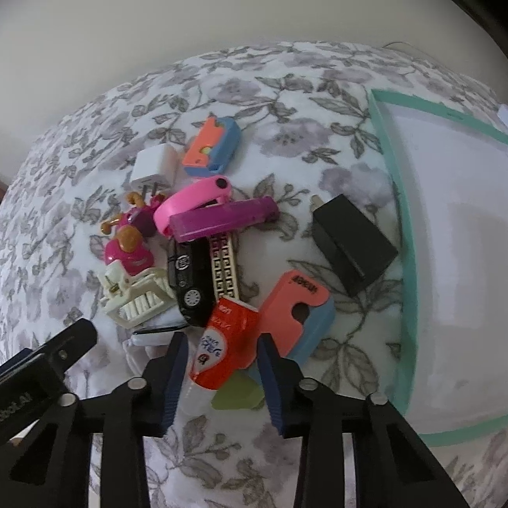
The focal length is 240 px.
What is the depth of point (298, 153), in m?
0.188
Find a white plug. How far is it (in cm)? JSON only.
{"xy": [155, 163], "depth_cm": 20.7}
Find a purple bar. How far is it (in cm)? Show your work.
Position in the image: (216, 219)
Edges: (221, 204), (227, 231)
Size in the image = √((227 - 221)² + (231 - 204)²) = 28 px
True size ≈ 1.9 cm
Distance from the camera = focal length × true size / size in the image = 240 × 1.9 / 28 = 16.3 cm
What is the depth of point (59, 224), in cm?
28.2
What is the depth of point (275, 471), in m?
0.124
